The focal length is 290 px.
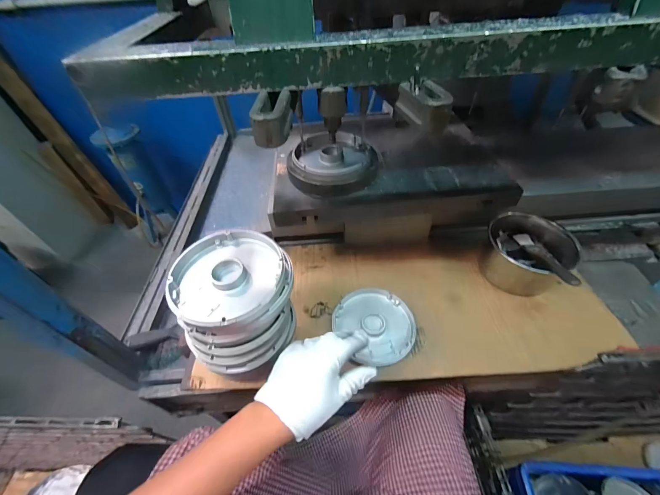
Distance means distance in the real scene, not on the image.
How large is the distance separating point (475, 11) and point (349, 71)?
1.459 ft

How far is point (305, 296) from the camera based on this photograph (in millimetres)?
561

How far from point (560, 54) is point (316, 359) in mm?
384

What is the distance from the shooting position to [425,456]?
1.546 feet

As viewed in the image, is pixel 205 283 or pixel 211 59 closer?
pixel 211 59

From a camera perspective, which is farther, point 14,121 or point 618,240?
point 14,121

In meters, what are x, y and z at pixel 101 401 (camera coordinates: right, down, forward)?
(-0.840, 0.565, 1.053)

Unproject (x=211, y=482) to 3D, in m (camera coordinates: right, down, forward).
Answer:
(-0.108, 0.214, 0.261)

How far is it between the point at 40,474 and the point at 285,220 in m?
1.273

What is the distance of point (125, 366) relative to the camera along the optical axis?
53.6 centimetres

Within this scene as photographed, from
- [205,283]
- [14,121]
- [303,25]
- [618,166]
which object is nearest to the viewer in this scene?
[303,25]

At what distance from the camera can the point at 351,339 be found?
1.187 ft

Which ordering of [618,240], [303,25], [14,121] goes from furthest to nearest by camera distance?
[14,121]
[618,240]
[303,25]

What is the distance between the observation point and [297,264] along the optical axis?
61.2 cm

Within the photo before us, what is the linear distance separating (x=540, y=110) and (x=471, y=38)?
1.021 metres

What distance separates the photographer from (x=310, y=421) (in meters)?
0.299

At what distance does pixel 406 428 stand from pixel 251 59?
59.4 centimetres

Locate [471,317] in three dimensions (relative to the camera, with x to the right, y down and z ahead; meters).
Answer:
(0.258, 0.127, 0.523)

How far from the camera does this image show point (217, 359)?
14.28 inches

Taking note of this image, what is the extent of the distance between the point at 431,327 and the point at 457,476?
22.1cm

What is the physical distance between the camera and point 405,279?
1.922ft

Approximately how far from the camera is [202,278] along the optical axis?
36.6 cm

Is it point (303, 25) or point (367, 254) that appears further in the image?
point (367, 254)
